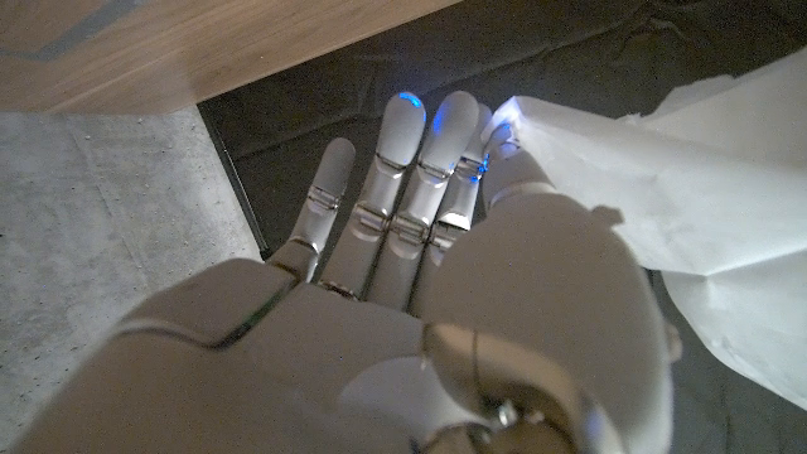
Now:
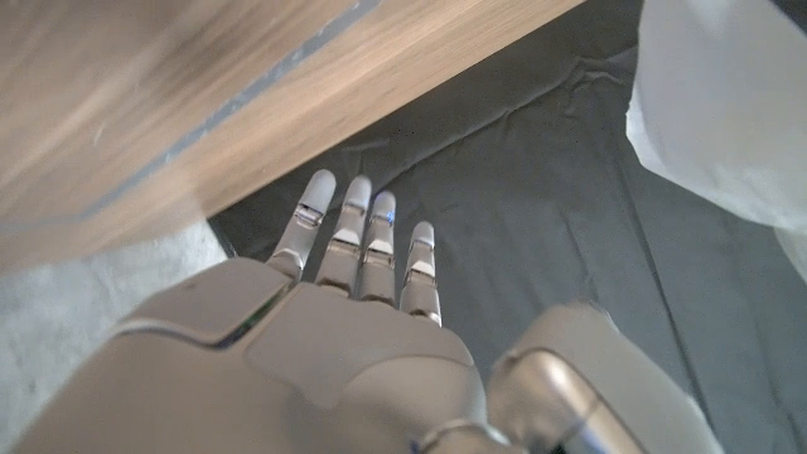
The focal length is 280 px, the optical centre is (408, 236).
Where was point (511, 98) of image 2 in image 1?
[555, 33]
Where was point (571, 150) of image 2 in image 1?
[605, 111]
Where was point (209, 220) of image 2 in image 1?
[200, 106]
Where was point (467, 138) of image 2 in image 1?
[494, 70]
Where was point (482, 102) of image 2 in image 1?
[521, 30]
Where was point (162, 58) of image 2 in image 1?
out of view
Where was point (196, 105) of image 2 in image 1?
out of view
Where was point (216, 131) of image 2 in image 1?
out of view
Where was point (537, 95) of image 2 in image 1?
[586, 35]
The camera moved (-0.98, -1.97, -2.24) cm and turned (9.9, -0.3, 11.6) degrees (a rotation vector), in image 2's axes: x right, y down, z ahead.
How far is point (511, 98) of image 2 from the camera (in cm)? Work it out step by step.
In image 1: (555, 33)
Lens distortion: small, but non-square pixels can throw off triangulation
Depth ≈ 44.1 cm
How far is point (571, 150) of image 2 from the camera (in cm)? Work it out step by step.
In image 1: (605, 111)
Lens distortion: small, but non-square pixels can throw off triangulation
Depth ≈ 43.2 cm
